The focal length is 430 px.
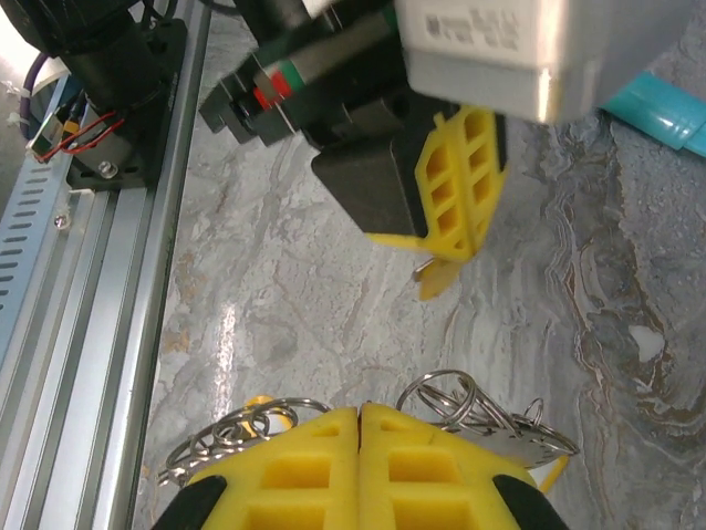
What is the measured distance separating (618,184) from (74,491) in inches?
15.26

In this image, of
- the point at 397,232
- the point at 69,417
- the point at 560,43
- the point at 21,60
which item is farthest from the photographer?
the point at 21,60

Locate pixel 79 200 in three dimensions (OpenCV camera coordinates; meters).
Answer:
(-0.211, -0.049, 0.331)

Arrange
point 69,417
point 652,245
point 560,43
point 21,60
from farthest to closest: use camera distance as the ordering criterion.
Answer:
point 21,60 → point 652,245 → point 69,417 → point 560,43

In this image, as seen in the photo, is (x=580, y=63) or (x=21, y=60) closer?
(x=580, y=63)

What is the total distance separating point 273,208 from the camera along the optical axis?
311 mm

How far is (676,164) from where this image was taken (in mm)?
302

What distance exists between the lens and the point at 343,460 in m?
0.068

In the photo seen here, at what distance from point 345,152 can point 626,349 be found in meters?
0.208

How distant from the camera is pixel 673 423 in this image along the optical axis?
226 millimetres

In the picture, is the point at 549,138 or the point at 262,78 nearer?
the point at 262,78

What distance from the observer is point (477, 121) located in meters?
0.142

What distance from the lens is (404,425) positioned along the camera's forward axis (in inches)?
3.15

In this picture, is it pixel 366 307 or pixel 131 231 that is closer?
pixel 366 307

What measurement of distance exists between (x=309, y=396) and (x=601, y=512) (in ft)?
0.522

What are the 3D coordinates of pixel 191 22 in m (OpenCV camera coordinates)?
(-0.160, -0.241, 0.425)

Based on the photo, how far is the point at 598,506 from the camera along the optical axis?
0.212m

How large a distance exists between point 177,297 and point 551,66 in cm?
26.5

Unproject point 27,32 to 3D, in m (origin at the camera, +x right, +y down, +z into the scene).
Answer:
(-0.213, -0.152, 0.281)

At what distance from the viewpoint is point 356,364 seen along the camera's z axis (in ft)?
0.835

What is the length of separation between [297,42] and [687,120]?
29.9cm

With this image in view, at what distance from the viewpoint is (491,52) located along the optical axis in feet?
0.259

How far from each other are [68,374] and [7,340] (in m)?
0.054
